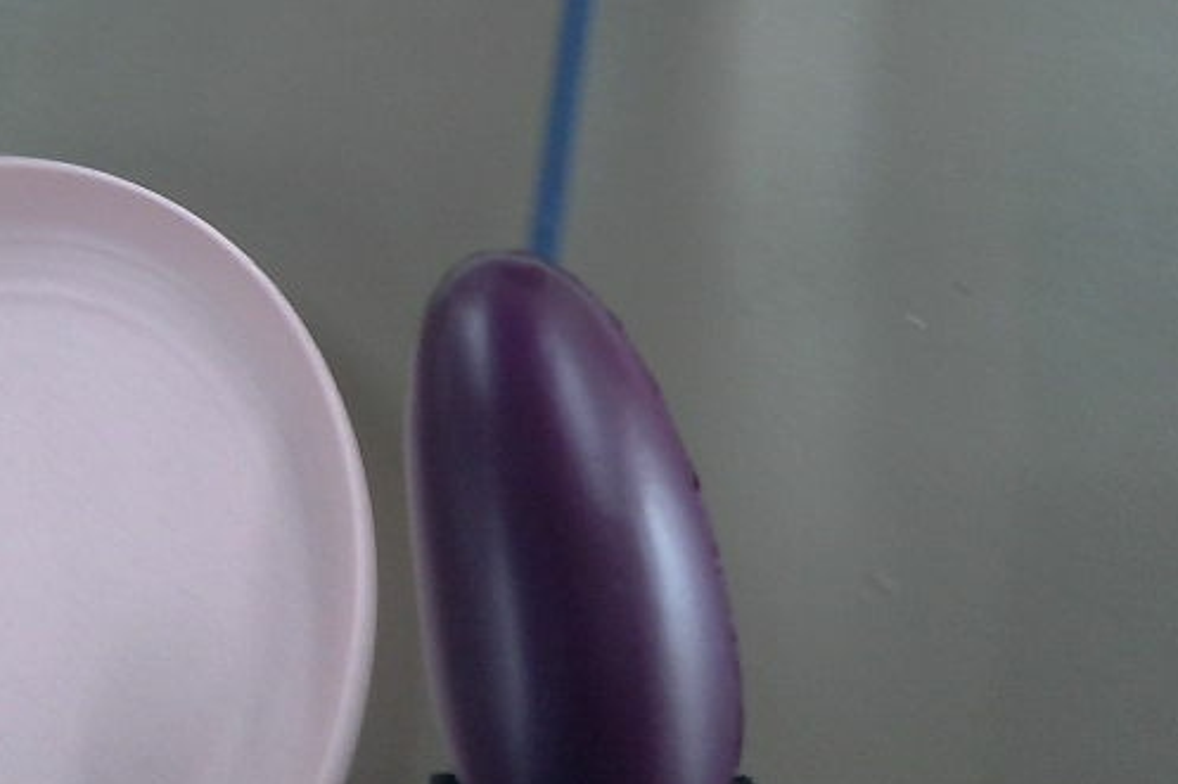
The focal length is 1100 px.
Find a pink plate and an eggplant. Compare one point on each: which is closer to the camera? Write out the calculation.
Pink plate: at (67, 550), depth ~ 29.9 cm
Eggplant: at (572, 598), depth ~ 12.5 cm
Compare the depths: 12.5 < 29.9
Closer to the camera: eggplant
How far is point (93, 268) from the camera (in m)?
0.327
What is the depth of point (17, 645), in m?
0.290
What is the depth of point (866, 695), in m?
0.278
